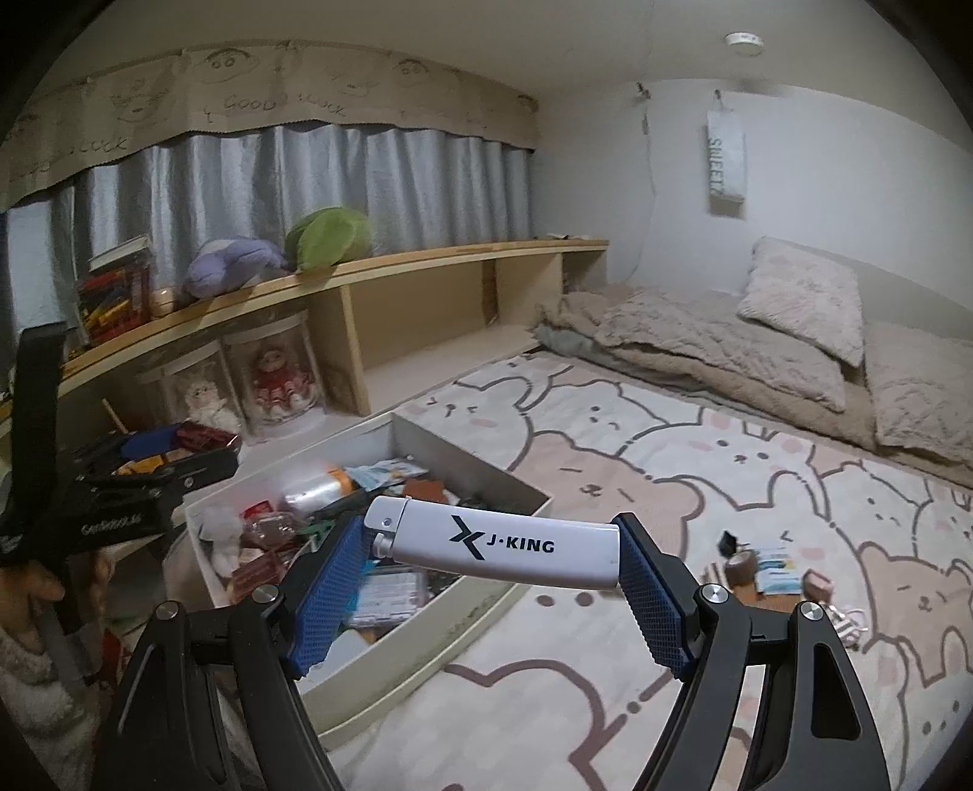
Q: How much jaw opening does the white lighter require?
A: 0.8 in
Q: closer to camera: the white lighter or the bear-print mat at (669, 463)?
A: the white lighter
